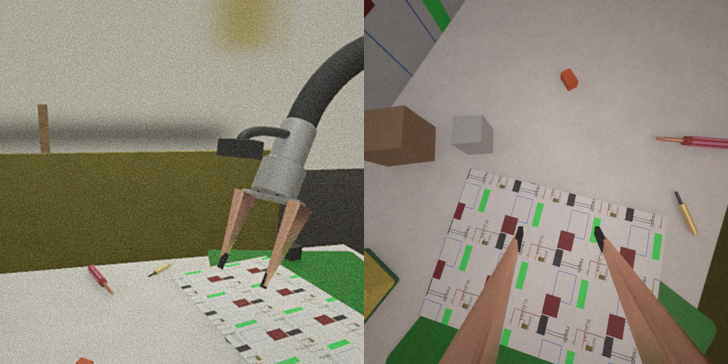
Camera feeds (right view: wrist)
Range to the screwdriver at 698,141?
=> Close to 21.9 cm.
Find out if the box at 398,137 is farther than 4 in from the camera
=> Yes.
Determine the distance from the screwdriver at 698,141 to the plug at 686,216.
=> It comes to 10.7 cm.
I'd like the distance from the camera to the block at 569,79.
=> It's 25.0 cm away.
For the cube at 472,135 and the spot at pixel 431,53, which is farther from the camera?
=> It would be the spot at pixel 431,53.
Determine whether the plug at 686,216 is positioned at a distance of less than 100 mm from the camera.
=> No.
